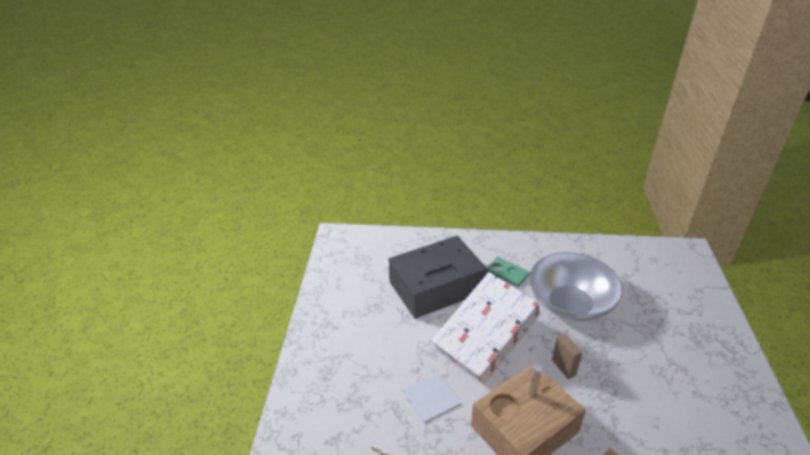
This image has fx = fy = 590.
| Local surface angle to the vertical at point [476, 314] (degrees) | 69 deg |
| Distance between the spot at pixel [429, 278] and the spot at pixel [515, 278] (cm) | 19 centimetres |
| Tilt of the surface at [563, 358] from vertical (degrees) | 0 deg |
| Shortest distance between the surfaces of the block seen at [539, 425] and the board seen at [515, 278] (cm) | 24 centimetres |
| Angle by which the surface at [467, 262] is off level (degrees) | 0 deg |
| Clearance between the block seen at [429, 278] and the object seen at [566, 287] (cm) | 8 centimetres |
